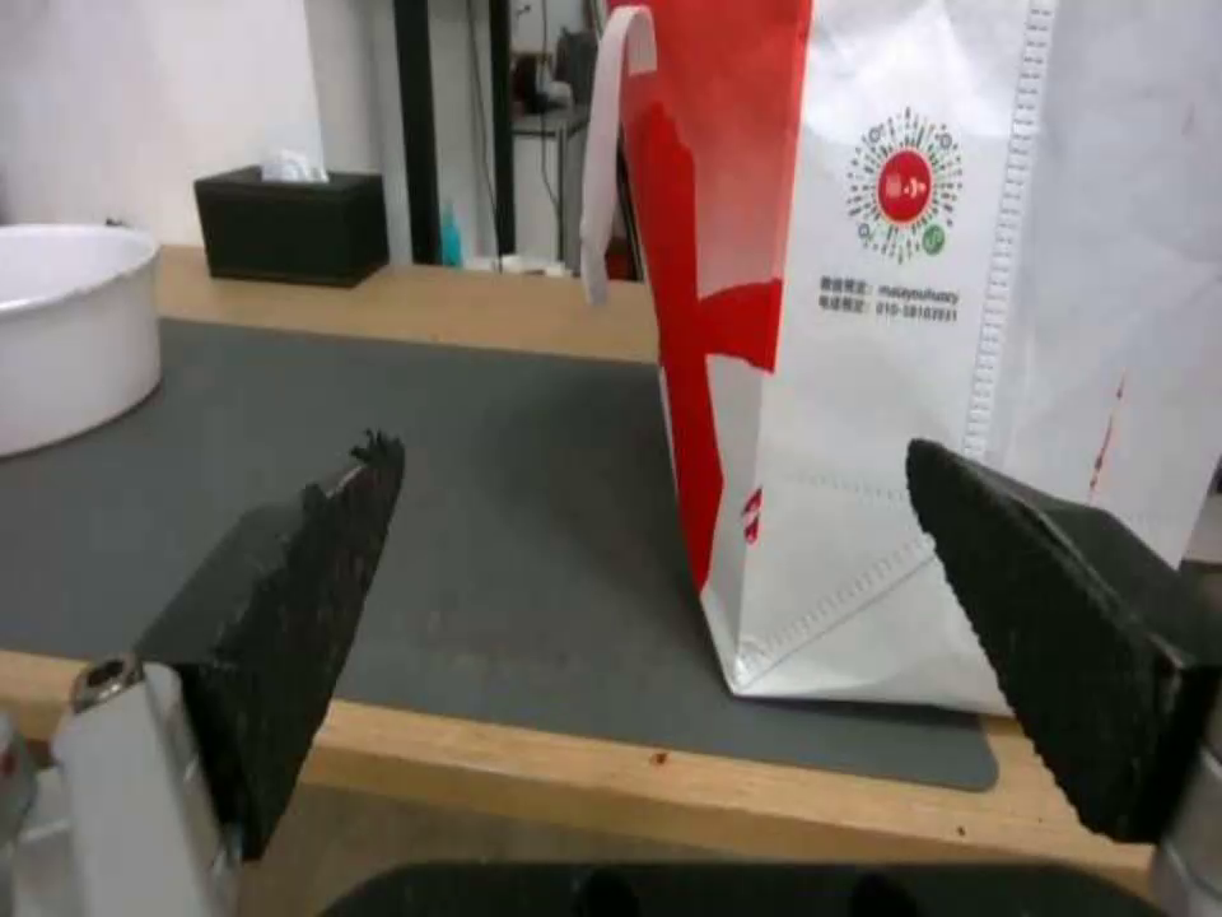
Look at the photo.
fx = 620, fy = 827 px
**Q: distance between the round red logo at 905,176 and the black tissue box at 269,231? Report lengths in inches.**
30.9 in

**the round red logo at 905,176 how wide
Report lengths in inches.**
0.9 in

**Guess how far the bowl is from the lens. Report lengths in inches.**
17.8 in

